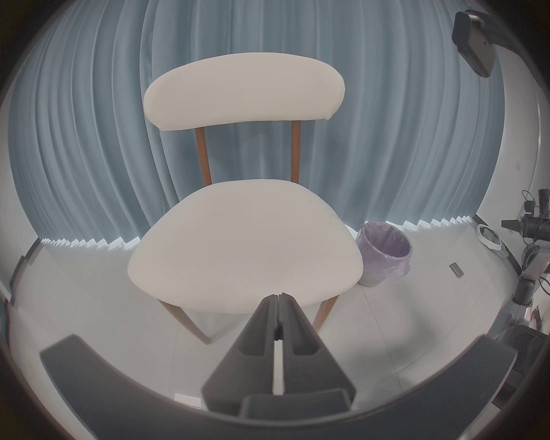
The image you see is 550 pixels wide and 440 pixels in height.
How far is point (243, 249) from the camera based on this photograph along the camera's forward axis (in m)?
0.22

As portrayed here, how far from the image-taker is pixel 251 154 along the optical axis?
22.01 inches

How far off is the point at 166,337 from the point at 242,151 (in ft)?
2.70

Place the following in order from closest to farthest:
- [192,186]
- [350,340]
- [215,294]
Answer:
[215,294]
[350,340]
[192,186]

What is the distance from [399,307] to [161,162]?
118.8 centimetres

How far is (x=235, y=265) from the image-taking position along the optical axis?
0.20m

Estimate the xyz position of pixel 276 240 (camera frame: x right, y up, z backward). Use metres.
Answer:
(0.002, -0.032, -0.236)

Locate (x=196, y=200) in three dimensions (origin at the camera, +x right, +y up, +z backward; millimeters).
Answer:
(-192, 50, -340)

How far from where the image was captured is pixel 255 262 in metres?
0.20

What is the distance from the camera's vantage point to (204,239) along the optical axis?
0.779ft

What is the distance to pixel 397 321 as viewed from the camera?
1.446 feet

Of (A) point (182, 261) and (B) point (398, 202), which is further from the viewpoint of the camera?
(B) point (398, 202)

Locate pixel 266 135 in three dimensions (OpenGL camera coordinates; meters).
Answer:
(-0.030, 0.304, -0.493)

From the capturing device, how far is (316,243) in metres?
0.23

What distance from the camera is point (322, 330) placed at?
0.47 metres

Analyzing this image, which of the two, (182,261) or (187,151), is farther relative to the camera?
(187,151)

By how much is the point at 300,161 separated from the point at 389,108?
0.48 m

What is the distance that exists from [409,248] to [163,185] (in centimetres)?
105.3

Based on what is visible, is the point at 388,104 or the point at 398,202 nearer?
the point at 388,104

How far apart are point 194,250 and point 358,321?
643 mm

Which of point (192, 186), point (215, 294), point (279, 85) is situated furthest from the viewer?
point (192, 186)

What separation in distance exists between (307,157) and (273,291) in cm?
53.5

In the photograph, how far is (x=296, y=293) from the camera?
17.5cm
